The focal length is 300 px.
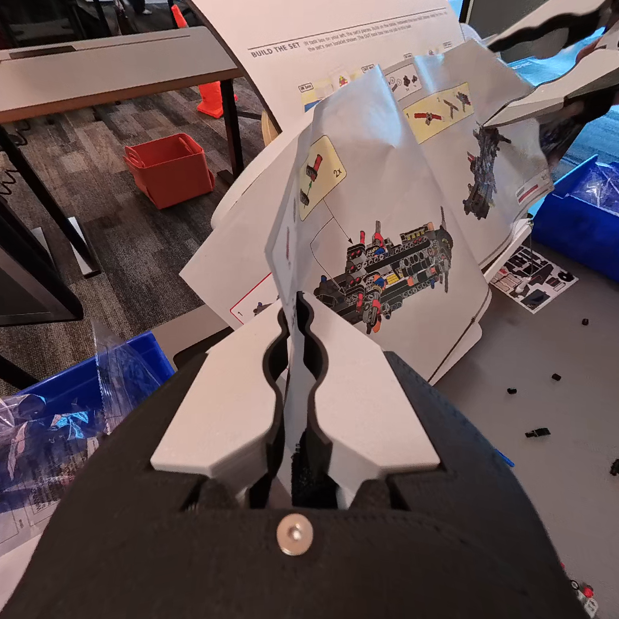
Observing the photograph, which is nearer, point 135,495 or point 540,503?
point 135,495

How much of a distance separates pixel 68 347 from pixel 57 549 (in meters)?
1.60

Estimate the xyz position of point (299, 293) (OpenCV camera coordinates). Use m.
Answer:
(-0.005, -0.006, 0.128)

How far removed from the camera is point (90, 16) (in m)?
2.91

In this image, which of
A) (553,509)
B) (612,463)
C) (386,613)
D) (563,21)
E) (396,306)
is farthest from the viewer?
(612,463)

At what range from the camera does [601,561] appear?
30.8 centimetres

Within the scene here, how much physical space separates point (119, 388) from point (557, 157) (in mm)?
913

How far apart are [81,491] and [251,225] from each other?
153 millimetres

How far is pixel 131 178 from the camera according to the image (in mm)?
2128

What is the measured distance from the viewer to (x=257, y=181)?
0.594ft

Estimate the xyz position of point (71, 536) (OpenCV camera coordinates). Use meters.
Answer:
(-0.042, 0.040, 0.048)

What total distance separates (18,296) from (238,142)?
1739 millimetres

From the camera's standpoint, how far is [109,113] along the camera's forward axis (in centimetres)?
279.8

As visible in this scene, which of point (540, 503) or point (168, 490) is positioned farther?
point (540, 503)

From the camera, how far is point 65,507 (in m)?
0.05

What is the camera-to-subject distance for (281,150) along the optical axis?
0.642 feet

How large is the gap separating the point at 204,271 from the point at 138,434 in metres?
0.12

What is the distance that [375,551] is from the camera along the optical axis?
0.04m

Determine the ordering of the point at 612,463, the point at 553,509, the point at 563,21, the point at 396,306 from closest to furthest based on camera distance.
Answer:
the point at 396,306 → the point at 563,21 → the point at 553,509 → the point at 612,463

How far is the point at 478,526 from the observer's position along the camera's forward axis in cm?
5.3

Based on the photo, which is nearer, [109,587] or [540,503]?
[109,587]

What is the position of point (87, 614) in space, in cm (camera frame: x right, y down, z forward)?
(-3.1, 4.2, 3.7)

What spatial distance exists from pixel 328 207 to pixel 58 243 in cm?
210.9
